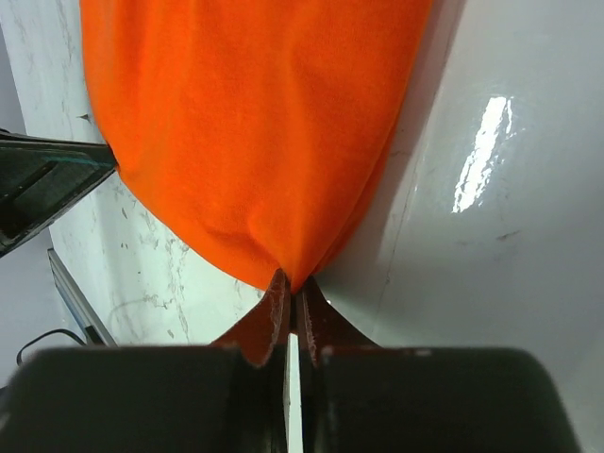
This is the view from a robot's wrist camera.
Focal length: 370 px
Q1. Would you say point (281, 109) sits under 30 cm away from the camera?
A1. Yes.

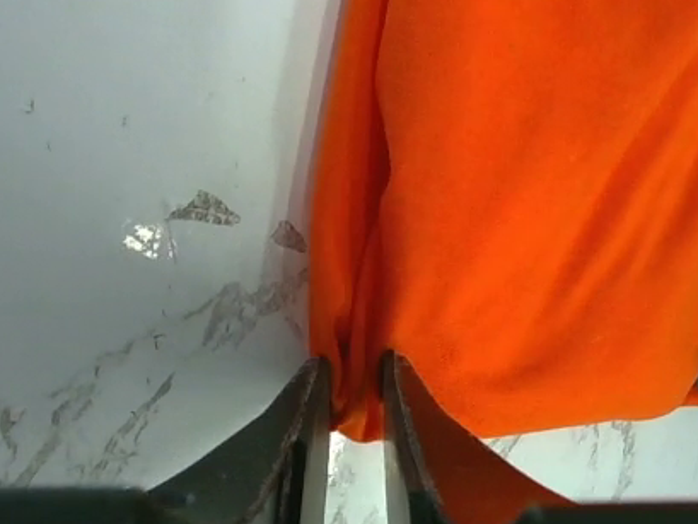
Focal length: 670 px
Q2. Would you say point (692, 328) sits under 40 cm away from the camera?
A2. Yes.

